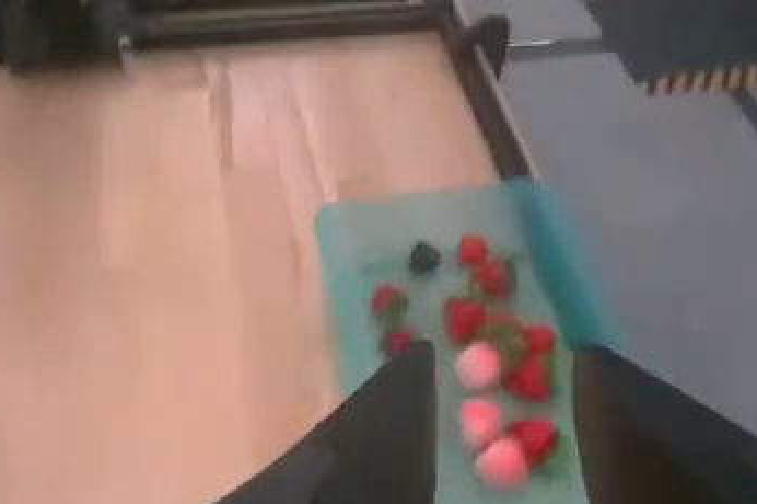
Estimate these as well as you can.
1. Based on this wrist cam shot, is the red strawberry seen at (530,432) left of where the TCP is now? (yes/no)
no
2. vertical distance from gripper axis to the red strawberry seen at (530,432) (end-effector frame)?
21.3 centimetres down
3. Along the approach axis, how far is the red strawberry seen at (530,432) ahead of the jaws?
31.2 centimetres
